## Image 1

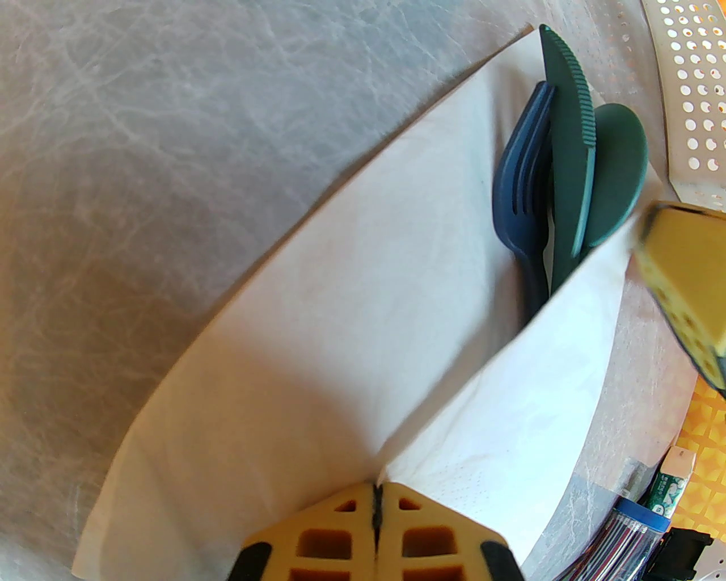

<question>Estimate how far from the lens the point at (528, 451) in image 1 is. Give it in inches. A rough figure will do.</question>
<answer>5 inches</answer>
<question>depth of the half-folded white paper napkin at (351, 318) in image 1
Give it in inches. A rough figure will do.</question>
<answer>3 inches</answer>
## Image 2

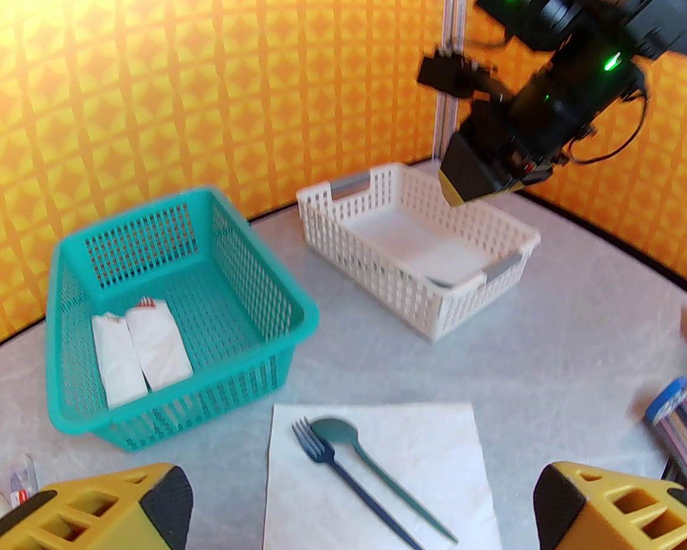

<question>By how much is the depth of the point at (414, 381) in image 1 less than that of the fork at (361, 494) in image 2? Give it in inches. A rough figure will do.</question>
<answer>9 inches</answer>
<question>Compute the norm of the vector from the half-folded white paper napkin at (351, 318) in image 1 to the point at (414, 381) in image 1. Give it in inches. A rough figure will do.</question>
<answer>1 inch</answer>
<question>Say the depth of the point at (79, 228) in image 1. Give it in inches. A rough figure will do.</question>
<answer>2 inches</answer>
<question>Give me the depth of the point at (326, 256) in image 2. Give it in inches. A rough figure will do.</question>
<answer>23 inches</answer>
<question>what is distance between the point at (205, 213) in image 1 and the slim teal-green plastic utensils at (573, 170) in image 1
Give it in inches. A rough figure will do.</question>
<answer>3 inches</answer>
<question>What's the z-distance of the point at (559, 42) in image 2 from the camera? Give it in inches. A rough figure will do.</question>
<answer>8 inches</answer>
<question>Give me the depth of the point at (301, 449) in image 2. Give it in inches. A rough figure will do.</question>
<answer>14 inches</answer>
